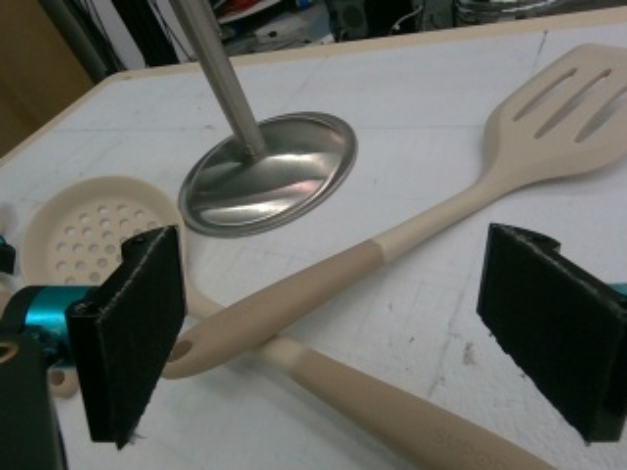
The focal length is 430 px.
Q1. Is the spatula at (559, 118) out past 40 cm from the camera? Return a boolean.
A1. False

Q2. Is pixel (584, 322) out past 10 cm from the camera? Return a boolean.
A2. False

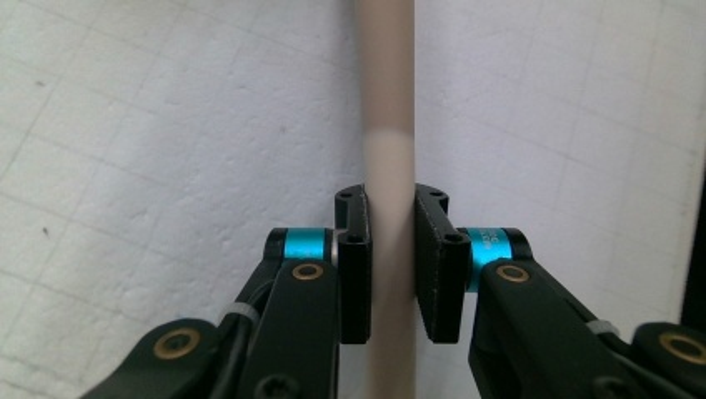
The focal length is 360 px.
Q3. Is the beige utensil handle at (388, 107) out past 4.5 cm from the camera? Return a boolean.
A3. True

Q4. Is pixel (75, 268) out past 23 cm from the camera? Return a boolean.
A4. False

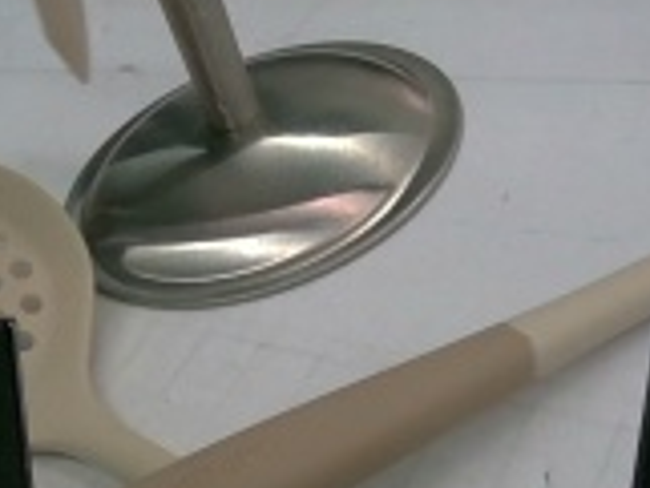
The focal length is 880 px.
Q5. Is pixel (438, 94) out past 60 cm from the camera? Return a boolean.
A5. False

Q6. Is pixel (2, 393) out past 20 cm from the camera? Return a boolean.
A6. False

